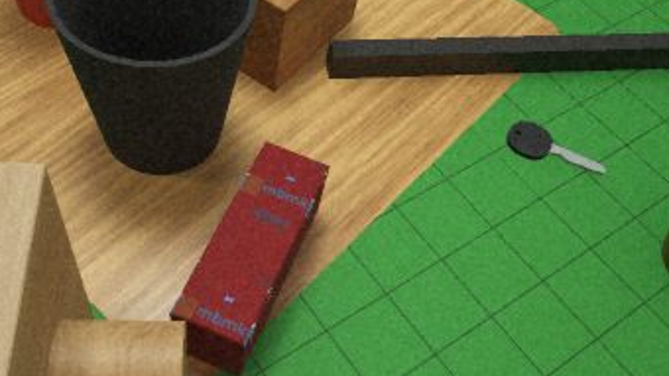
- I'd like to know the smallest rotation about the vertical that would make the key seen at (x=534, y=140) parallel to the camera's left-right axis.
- 25 deg
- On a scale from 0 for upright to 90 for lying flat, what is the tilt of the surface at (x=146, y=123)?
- 9 deg
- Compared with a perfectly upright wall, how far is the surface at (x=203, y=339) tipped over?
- 1 deg
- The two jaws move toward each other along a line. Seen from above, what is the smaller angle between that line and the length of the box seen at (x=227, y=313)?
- 67 deg
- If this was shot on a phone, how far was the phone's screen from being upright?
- 54 deg
